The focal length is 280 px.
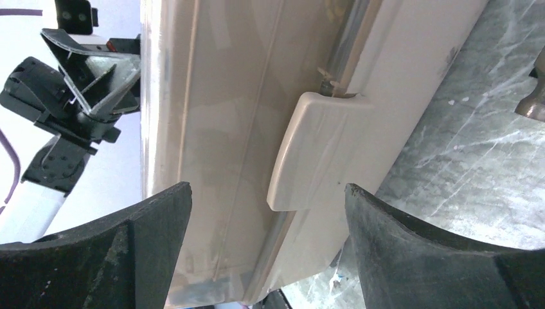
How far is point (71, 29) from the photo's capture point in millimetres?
334

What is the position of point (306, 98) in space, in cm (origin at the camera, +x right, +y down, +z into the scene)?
(1.6, -3.0, 15.4)

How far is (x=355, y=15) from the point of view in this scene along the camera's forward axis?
5.68 inches

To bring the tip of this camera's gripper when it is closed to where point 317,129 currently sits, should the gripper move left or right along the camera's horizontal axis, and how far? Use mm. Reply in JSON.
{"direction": "right", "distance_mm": 30}

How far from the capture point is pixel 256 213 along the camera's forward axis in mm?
214

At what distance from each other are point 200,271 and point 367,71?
0.653 feet

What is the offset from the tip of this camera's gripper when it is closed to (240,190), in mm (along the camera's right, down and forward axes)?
(-20, 7, 45)

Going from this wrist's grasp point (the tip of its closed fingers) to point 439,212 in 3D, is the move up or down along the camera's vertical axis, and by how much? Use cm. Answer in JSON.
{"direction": "down", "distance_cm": 3.0}

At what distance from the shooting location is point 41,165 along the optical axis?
0.365 meters

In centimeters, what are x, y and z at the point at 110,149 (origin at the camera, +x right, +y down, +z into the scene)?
(-41.0, -0.9, 68.0)

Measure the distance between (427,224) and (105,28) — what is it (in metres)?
0.717

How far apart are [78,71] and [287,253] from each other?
28.3 cm

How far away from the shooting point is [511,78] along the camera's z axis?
18.2cm

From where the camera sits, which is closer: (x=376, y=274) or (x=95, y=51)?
(x=376, y=274)

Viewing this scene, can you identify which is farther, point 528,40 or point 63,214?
point 63,214

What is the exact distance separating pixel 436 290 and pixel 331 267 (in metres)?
0.315

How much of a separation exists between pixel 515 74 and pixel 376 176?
117mm

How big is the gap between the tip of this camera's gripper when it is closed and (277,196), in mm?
37

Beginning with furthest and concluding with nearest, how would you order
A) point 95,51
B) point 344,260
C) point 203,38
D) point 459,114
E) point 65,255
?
point 344,260
point 95,51
point 459,114
point 203,38
point 65,255

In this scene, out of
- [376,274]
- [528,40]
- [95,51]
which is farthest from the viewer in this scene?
[95,51]

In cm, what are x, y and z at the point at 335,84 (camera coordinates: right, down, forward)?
(3.3, -4.0, 16.1)

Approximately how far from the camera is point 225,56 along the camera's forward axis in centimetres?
13.9

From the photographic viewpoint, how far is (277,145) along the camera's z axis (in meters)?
0.183

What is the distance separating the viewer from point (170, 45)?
0.420ft

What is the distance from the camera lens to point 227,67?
0.469 feet

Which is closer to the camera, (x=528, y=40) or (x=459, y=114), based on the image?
(x=528, y=40)

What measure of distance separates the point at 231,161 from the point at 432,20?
0.149 metres
